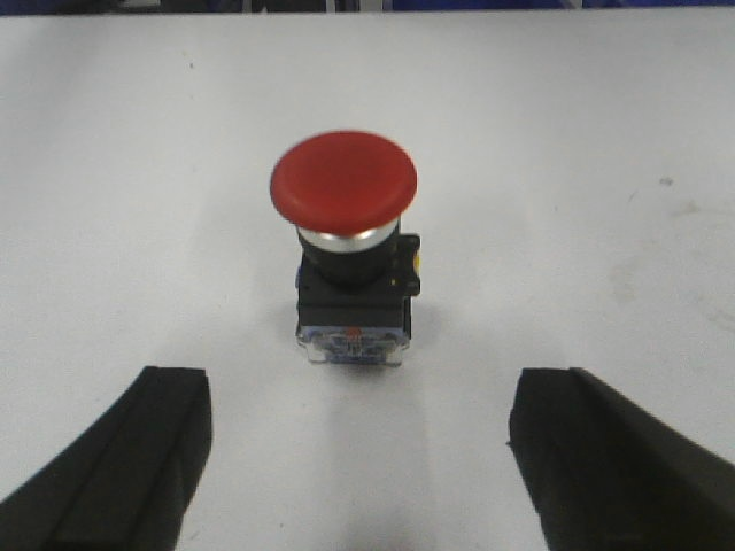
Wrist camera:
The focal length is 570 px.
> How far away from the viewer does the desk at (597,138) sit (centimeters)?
26.6
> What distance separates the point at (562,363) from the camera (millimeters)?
193
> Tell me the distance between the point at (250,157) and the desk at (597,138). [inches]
6.3
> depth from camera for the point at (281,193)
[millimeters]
139
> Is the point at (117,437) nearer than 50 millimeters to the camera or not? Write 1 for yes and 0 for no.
0
